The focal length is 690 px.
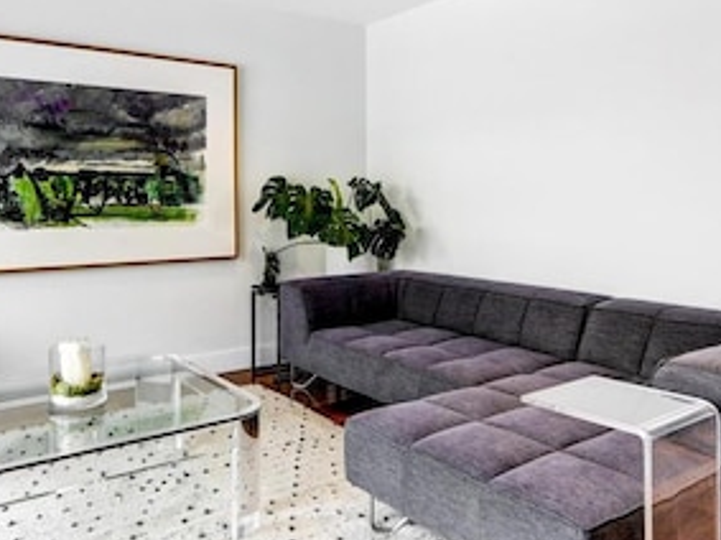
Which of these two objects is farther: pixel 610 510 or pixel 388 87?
pixel 388 87

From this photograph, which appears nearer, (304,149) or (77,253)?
(77,253)

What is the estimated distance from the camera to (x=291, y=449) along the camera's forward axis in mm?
3155

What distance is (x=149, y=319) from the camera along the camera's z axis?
424cm

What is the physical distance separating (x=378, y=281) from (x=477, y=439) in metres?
2.15

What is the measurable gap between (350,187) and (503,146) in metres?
1.24

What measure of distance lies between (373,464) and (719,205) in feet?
6.17

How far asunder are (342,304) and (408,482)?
1953mm

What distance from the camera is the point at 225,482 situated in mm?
2823

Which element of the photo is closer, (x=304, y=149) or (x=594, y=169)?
(x=594, y=169)

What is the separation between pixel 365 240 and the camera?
4.57 metres

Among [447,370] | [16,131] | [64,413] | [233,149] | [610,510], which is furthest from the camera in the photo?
[233,149]

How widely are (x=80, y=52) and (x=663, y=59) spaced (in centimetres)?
306

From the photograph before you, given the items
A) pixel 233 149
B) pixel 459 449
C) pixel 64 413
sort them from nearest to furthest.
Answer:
pixel 459 449 < pixel 64 413 < pixel 233 149

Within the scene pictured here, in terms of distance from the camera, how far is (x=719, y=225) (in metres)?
2.95

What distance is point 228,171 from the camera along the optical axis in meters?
4.42

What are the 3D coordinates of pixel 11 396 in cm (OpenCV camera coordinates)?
(-134, 48, 271)

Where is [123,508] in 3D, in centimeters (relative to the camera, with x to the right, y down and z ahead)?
(-88, 88, 264)

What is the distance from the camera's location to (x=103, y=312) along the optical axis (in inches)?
160

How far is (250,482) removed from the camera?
7.90 feet

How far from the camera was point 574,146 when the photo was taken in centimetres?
357

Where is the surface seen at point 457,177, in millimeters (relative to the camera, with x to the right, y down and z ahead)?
(612, -595, 4308)

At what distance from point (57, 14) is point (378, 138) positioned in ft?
7.24
